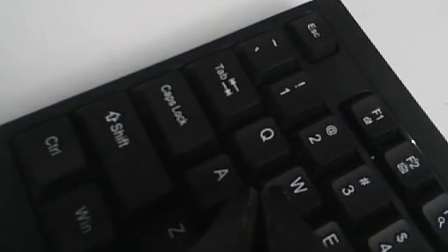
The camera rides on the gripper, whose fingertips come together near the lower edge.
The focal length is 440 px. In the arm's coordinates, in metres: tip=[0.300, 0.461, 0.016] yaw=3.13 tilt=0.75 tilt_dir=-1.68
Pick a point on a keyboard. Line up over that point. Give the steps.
Keyboard: at (98, 187)
Where the gripper would land: (255, 244)
Gap right in the image ≈ -0.046 m
Gap up in the image ≈ 0.015 m
Image right, in the arm's axes = (cos(yaw), sin(yaw)) = (cos(3.13), sin(3.13)) = (-1.000, 0.012)
Image up, in the arm's axes = (-sin(yaw), cos(yaw)) = (-0.012, -1.000)
Move = gap right × image right + gap up × image up = -0.046 × (-1.000, 0.012) + 0.015 × (-0.012, -1.000) = (0.046, -0.016) m
Goal = tip + move = (0.300, 0.461) + (0.046, -0.016) = (0.346, 0.445) m
Distance to move = √(0.046² + (-0.016)²) = 0.049 m
Lined up already (within 0.02 m)? 0.049 ≥ 0.02, so no
